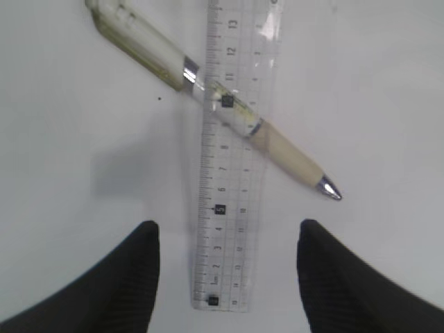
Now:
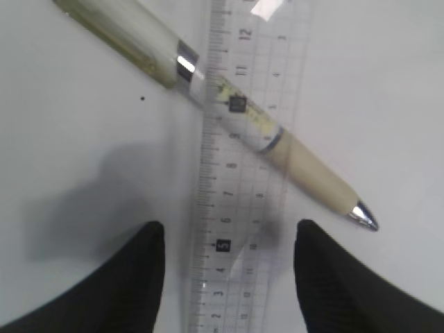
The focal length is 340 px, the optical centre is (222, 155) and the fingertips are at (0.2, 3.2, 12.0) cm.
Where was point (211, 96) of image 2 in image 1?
[209, 96]
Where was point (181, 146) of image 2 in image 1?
[187, 132]
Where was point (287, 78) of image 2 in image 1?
[263, 82]
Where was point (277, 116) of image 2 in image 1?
[257, 109]
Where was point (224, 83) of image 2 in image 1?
[217, 86]
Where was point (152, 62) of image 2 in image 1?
[166, 72]
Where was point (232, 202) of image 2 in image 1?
[226, 175]
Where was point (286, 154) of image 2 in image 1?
[265, 138]
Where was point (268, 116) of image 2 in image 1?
[250, 109]
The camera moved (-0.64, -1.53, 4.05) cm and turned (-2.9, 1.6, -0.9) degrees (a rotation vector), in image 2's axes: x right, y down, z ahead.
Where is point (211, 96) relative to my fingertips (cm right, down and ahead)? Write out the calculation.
In image 1: (209, 96)
Lens distortion: small
With the camera's turn undone = (209, 96) rotated by (2.9, -1.6, 0.9) degrees = (200, 78)
Shift in y = 78 - 96 = -18 px
Pixels from centre = 78 - 155 = -77 px
Depth = (focal length * move down - pixels from centre * move ahead) / shift = (340 * (-1.53) - (-77) * 4.05) / (-18) = (-520.2 - (-311.85)) / (-18) = -208.35 / (-18) = 11.6 cm
Right of the camera = (x - centre x) * depth / focal length = (211 - 222) * 11.6 / 340 = -0.4 cm
Down from the camera = (y - centre y) * depth / focal length = (96 - 155) * 11.6 / 340 = -2.0 cm
Offset = (right, down, depth) - fingertips = (-0.4, -2.0, 11.6) - (0.2, 3.2, 12.0) = (-0.6, -5.2, -0.4) cm
Between the fingers? no
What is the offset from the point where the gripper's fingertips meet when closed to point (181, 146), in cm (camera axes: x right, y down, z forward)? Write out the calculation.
In image 1: (187, 132)
Lens distortion: small
With the camera's turn undone = (187, 132) rotated by (2.9, -1.6, 0.9) degrees = (178, 114)
Shift in y = 114 - 146 = -32 px
Pixels from centre = 114 - 155 = -41 px
Depth = (focal length * move down - pixels from centre * move ahead) / shift = (340 * (-1.53) - (-41) * 4.05) / (-32) = (-520.2 - (-166.05)) / (-32) = -354.15 / (-32) = 11.1 cm
Right of the camera = (x - centre x) * depth / focal length = (181 - 222) * 11.1 / 340 = -1.3 cm
Down from the camera = (y - centre y) * depth / focal length = (146 - 155) * 11.1 / 340 = -0.3 cm
Offset = (right, down, depth) - fingertips = (-1.3, -0.3, 11.1) - (0.2, 3.2, 12.0) = (-1.5, -3.5, -0.9) cm
Between the fingers? no
